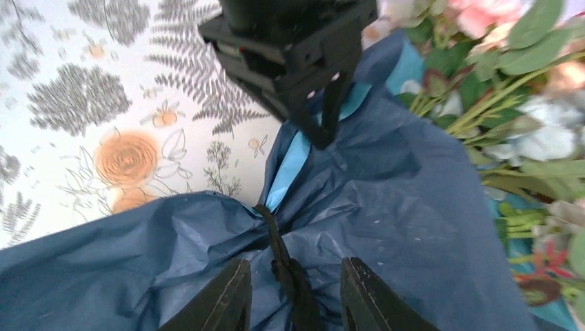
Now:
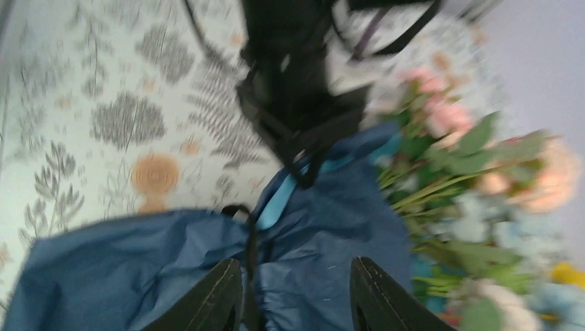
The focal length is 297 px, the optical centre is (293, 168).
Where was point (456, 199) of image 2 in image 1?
[520, 109]
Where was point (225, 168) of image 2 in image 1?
[215, 134]
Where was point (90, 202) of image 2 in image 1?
[48, 208]
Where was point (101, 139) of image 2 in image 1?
[47, 128]
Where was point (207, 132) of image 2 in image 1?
[184, 95]
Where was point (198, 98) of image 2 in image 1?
[163, 56]
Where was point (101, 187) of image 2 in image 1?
[60, 186]
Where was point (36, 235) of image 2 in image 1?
out of view
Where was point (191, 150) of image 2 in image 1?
[167, 120]
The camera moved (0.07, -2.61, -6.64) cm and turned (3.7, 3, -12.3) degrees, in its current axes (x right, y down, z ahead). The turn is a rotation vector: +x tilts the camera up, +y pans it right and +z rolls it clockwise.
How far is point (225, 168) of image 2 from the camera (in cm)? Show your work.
Match in image 1: (215, 134)
Lens distortion: small
With the camera's turn undone = (215, 134) rotated by (-3.7, -3, 12.3) degrees = (206, 135)
Parallax in y = 135 - 168 = -33 px
Pixels from centre = 135 - 168 = -33 px
Depth = (focal length * move down - pixels from centre * move ahead) / parallax = (297 * (-2.61) - (-33) * (-6.64)) / (-33) = (-775.17 - 219.12) / (-33) = -994.29 / (-33) = 30.1 cm
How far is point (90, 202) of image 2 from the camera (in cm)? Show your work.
Match in image 1: (48, 208)
Lens distortion: small
With the camera's turn undone = (48, 208) rotated by (-3.7, -3, 12.3) degrees = (14, 172)
Parallax in x = 14 - 90 = -76 px
Pixels from centre = 14 - 293 = -279 px
Depth = (focal length * move right - pixels from centre * move ahead) / parallax = (297 * 0.07 - (-279) * (-6.64)) / (-76) = (20.79 - 1852.56) / (-76) = -1831.77 / (-76) = 24.1 cm
